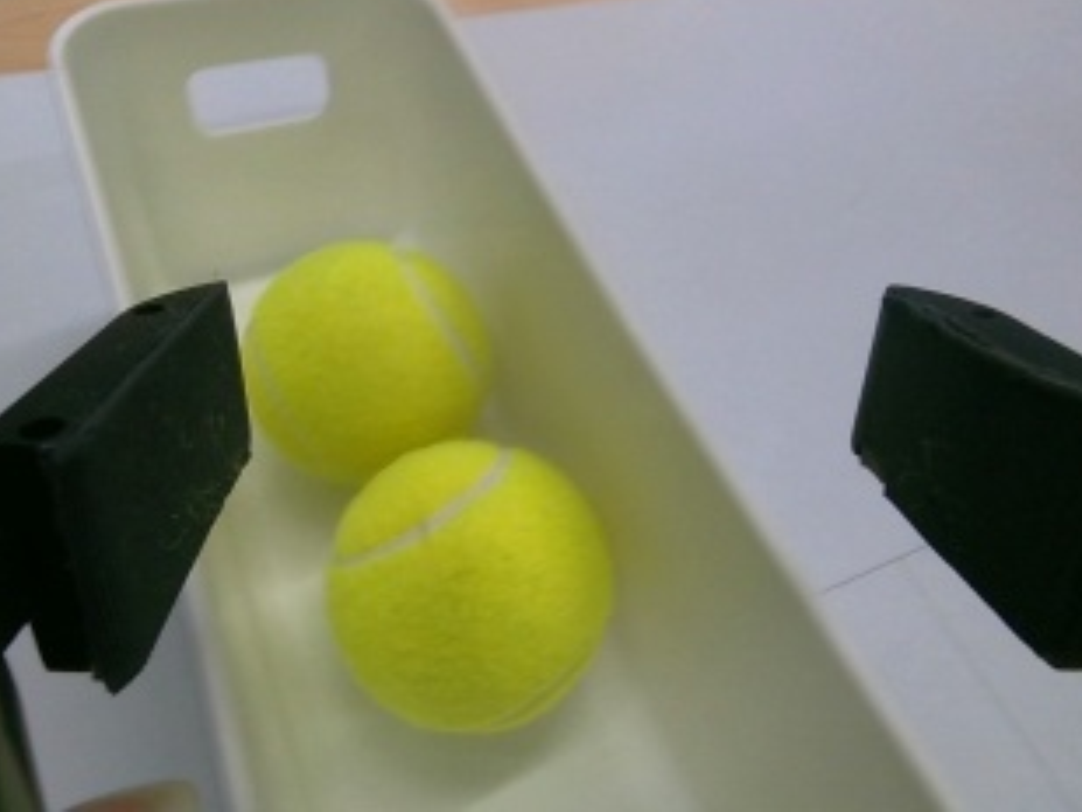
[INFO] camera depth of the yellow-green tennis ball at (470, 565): 15.8 centimeters
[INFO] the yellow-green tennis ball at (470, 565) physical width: 6.4 centimeters
